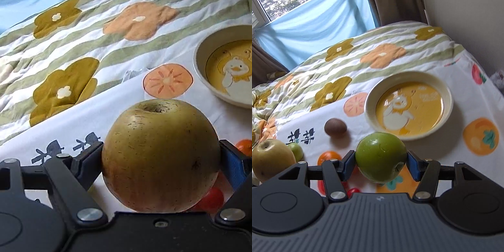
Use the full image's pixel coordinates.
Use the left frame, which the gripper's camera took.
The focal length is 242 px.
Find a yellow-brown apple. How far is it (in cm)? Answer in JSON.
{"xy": [162, 156], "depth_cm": 10.7}
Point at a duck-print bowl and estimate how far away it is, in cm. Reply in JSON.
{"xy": [251, 73], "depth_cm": 37.9}
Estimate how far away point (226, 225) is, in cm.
5.8
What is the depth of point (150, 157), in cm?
10.7
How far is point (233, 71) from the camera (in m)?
0.390
